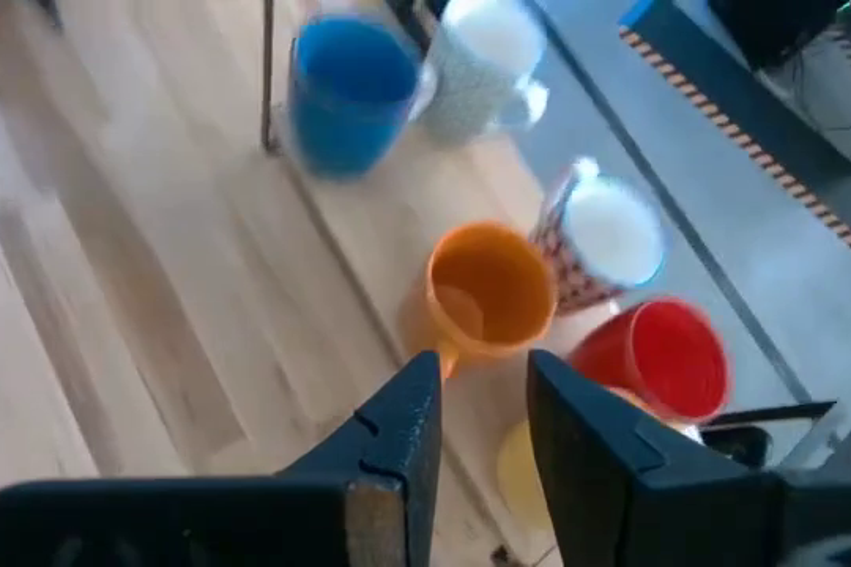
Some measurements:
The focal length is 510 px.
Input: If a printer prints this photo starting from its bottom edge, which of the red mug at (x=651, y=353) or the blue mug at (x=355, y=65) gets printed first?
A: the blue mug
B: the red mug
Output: B
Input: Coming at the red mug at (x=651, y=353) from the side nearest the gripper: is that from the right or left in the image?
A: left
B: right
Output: A
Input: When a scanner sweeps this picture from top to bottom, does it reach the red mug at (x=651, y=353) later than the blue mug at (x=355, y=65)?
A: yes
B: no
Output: A
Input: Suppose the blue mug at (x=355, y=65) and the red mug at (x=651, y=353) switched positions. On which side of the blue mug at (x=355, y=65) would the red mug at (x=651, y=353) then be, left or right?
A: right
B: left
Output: B
